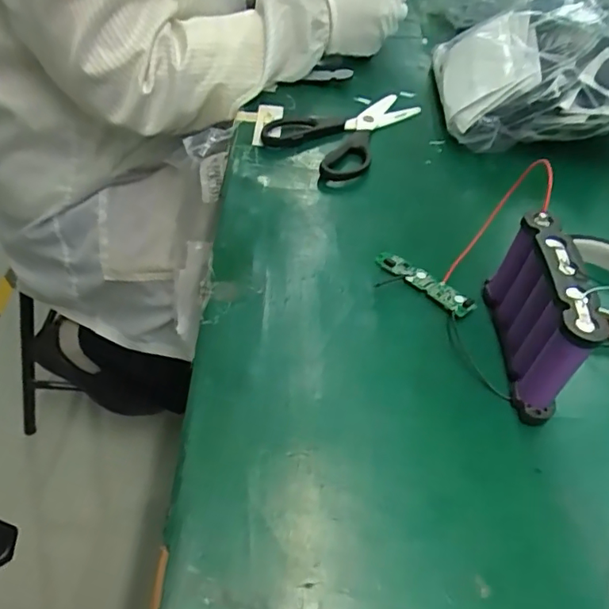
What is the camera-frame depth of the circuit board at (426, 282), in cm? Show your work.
Edges: (378, 255), (470, 313)
Real size across the line of sight ≈ 8.1 cm
Apparent size = √((470 − 378)² + (313 − 255)²) = 109 px
Focal length ≈ 540 px
Depth = focal length × real size / apparent size = 540 × 8.1 / 109 = 40.1 cm
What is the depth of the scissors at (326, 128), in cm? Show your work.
Edges: (263, 144), (420, 108)
Real size across the line of sight ≈ 16.4 cm
Apparent size = √((420 − 263)² + (144 − 108)²) = 161 px
Depth = focal length × real size / apparent size = 540 × 16.4 / 161 = 55.0 cm
